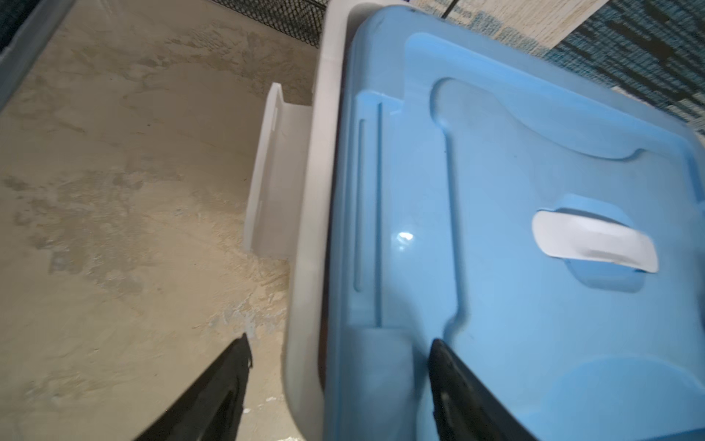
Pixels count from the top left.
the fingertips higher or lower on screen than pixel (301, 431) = higher
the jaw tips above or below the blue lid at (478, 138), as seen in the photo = below
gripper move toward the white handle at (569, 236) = right 13.0 cm; up 1.5 cm; forward 5.4 cm
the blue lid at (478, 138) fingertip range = 12.5 cm
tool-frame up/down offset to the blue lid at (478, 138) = up 6.1 cm
